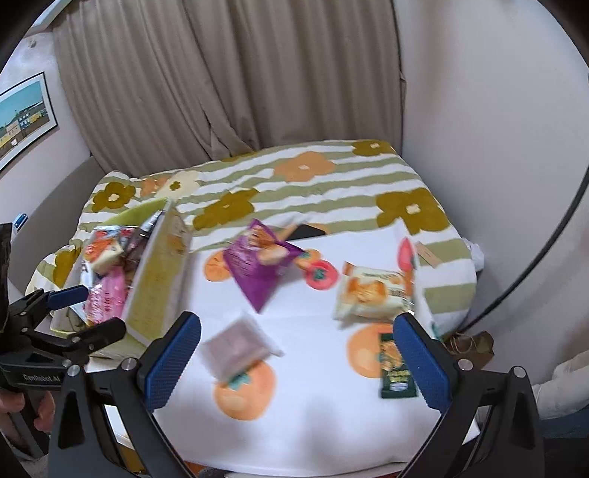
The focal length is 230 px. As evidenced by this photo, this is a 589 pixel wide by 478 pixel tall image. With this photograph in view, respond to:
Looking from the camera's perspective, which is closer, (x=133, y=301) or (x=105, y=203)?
(x=133, y=301)

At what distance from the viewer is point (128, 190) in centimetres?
110.4

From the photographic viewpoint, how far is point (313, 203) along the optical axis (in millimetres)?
845

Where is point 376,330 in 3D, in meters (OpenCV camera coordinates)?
(0.118, 0.130, 0.296)

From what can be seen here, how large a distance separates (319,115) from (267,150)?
1.335 feet

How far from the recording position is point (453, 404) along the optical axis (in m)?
0.04

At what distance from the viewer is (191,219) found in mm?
887

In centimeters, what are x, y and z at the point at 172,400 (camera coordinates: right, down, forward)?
(-18.7, 24.3, 24.6)

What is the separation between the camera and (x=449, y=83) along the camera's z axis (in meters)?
0.60

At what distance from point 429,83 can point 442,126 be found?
0.746 ft

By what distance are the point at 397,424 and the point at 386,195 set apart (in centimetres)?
74.9

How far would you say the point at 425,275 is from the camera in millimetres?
536

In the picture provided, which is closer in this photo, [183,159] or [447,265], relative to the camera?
[447,265]

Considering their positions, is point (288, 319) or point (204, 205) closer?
point (288, 319)

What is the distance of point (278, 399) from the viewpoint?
24.5 cm

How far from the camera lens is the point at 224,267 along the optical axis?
1.403 ft

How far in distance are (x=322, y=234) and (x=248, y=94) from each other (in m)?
0.98

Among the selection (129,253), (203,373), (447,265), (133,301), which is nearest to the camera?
(133,301)

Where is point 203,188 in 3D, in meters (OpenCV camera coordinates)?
(-0.459, -0.257, 1.082)

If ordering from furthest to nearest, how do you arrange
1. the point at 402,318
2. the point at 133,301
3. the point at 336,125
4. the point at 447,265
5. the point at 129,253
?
the point at 336,125
the point at 447,265
the point at 129,253
the point at 133,301
the point at 402,318

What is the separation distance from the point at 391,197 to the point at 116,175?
1609 mm

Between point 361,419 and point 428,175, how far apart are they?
3.715 ft

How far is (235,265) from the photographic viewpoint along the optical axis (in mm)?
369
